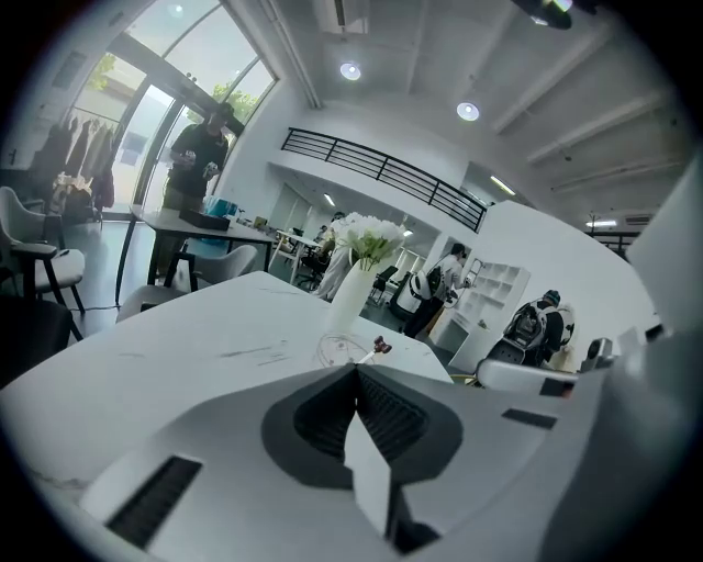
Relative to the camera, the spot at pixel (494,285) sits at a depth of seven feet.
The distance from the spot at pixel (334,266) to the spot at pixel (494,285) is nine feet.
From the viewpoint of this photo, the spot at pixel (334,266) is eight feet away.
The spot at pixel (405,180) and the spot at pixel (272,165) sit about twelve feet from each other.
